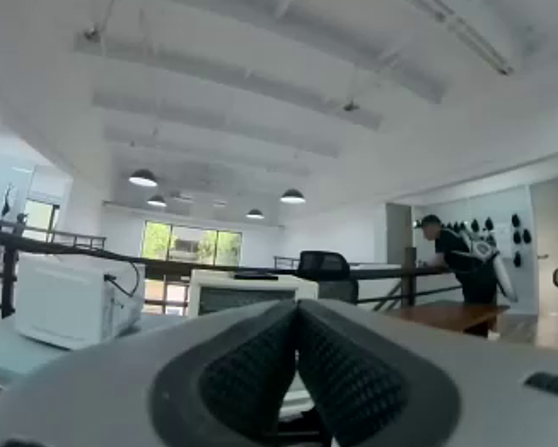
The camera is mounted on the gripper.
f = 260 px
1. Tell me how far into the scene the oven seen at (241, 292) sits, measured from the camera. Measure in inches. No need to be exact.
The depth is 33in.
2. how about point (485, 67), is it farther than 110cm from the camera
yep
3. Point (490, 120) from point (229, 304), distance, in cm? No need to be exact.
Somewhere around 394cm.
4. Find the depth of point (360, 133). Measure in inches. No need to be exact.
That's 188in.
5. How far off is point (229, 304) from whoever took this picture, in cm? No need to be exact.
Looks like 82cm.
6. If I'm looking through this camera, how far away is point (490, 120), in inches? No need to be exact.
I'd say 107in.
